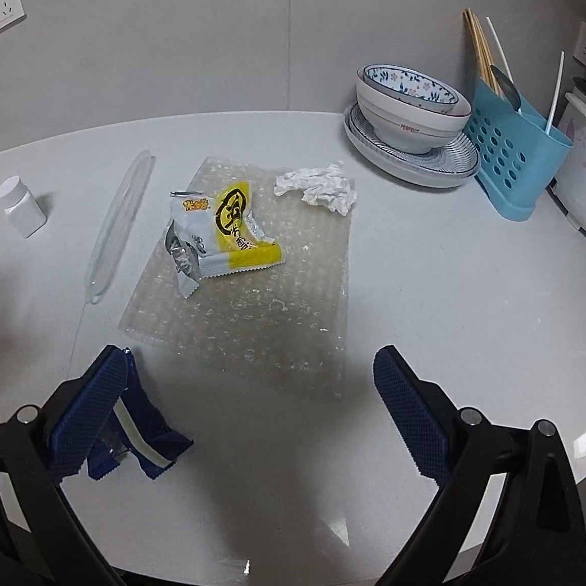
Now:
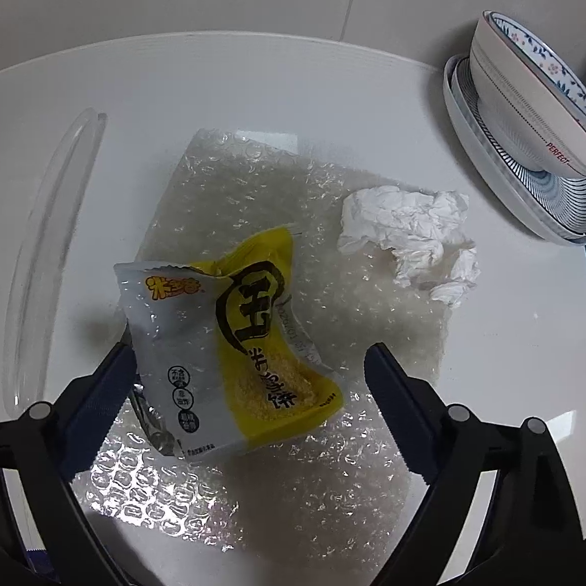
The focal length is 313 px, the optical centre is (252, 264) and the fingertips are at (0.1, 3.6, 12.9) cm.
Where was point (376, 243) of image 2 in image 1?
[293, 187]
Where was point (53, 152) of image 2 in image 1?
[124, 173]
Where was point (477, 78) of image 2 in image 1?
[361, 112]
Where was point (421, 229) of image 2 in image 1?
[319, 180]
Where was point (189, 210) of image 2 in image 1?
[203, 189]
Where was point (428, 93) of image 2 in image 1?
[341, 131]
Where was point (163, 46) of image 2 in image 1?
[184, 119]
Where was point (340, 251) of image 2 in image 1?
[276, 194]
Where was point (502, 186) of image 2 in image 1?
[393, 167]
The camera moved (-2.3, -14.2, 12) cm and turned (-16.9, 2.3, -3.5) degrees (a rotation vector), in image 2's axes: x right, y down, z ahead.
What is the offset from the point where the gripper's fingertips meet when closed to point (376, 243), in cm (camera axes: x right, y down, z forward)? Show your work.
In image 1: (293, 187)
Lens distortion: small
With the camera's turn undone = (293, 187) rotated by (16.9, -2.3, 3.5) degrees = (293, 82)
Parallax in y = 82 − 243 = -161 px
Pixels from centre = 82 − 264 = -182 px
Depth = (focal length × move down − pixels from centre × move ahead) / parallax = (313 × (-14.2) − (-182) × 12) / (-161) = (-4444.6 − (-2184)) / (-161) = -2260.6 / (-161) = 14.0 cm
Right of the camera ≈ 5.8 cm
Down from the camera ≈ -1.0 cm
Offset = (right, down, depth) − fingertips = (5.8, -1.0, 14.0) − (0.1, 3.6, 12.9) = (5.7, -4.6, 1.1) cm
Between the fingers? no
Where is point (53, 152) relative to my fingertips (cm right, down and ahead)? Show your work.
In image 1: (124, 173)
Lens distortion: large, but it mostly cancels out here
With the camera's turn undone = (124, 173) rotated by (16.9, -2.3, 3.5) degrees = (98, 47)
Parallax in y = 47 − 152 = -105 px
Pixels from centre = 47 − 264 = -217 px
Depth = (focal length × move down − pixels from centre × move ahead) / parallax = (313 × (-14.2) − (-217) × 12) / (-105) = (-4444.6 − (-2604)) / (-105) = -1840.6 / (-105) = 17.5 cm
Right of the camera ≈ -13.9 cm
Down from the camera ≈ -7.9 cm
Offset = (right, down, depth) − fingertips = (-13.9, -7.9, 17.5) − (0.1, 3.6, 12.9) = (-14.0, -11.5, 4.6) cm
Between the fingers? no
